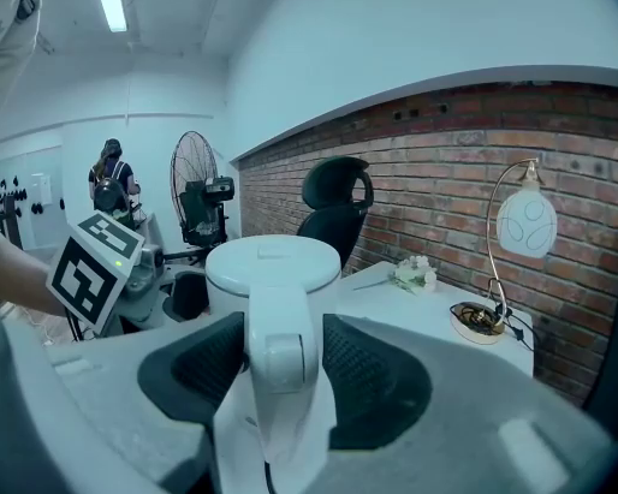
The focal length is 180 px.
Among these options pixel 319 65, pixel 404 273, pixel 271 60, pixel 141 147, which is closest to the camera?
pixel 404 273

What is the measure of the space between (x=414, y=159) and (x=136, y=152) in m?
2.741

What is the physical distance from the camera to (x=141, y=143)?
1462mm

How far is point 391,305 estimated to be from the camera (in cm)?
50.3

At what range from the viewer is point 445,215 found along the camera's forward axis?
581mm

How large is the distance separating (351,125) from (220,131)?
201.6 centimetres

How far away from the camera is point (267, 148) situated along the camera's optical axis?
1490mm

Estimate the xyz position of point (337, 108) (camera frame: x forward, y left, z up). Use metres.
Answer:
(0.693, -0.143, 0.613)

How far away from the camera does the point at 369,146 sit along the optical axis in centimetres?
75.4

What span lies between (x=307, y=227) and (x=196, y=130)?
241.3 centimetres

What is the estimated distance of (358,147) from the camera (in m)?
0.799

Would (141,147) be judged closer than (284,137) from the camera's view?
No

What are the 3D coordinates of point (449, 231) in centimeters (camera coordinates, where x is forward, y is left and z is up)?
(58.1, -50.0, 4.6)

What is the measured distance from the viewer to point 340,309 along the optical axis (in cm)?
49.8

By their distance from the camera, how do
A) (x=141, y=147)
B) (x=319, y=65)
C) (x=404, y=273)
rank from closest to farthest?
1. (x=404, y=273)
2. (x=319, y=65)
3. (x=141, y=147)

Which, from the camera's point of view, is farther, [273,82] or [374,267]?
[273,82]

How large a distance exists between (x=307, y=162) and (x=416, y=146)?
69.1 centimetres

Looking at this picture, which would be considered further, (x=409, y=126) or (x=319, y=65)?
(x=319, y=65)

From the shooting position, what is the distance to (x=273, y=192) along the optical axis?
60.08 inches

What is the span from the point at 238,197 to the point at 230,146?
0.700 meters

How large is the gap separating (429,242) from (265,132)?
1.295 metres

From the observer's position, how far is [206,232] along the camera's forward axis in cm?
201.1

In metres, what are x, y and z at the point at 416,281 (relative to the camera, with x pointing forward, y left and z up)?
(0.561, -0.348, -0.116)
